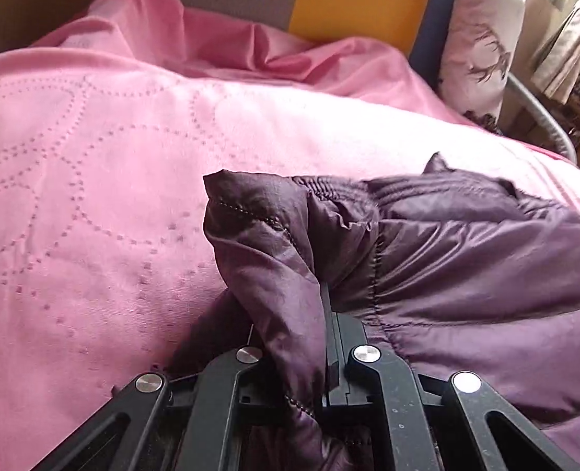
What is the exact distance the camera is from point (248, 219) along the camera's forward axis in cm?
10.6

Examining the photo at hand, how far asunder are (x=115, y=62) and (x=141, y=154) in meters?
0.183

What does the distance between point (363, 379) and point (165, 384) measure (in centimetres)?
4.9

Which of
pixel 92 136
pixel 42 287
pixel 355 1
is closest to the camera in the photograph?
pixel 42 287

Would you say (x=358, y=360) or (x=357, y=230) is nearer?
(x=358, y=360)

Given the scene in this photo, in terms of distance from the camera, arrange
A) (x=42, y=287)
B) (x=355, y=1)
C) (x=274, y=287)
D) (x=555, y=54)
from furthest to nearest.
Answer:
(x=555, y=54), (x=355, y=1), (x=42, y=287), (x=274, y=287)

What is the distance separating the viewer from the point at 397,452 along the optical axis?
0.047 meters

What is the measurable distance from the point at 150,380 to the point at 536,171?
0.503 meters

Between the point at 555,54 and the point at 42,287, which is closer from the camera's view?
the point at 42,287

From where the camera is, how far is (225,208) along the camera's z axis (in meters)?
0.107

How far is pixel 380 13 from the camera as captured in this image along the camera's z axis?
27.51 inches

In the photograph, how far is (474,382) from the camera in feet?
0.204

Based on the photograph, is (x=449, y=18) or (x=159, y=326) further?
(x=449, y=18)

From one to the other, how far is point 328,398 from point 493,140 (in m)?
0.436

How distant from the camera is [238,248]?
10.2cm

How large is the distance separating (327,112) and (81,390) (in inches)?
11.15

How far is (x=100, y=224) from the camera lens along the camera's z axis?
16.0cm

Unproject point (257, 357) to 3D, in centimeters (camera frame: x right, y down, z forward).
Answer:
(-0.9, 3.2, 8.0)

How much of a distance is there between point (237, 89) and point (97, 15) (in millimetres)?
386

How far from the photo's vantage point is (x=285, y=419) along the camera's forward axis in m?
0.075

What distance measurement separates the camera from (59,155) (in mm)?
174

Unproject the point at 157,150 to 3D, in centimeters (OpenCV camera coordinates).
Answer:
(-9.1, -5.6, 20.2)

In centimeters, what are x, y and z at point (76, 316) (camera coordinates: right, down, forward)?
(-10.5, 4.1, 13.0)
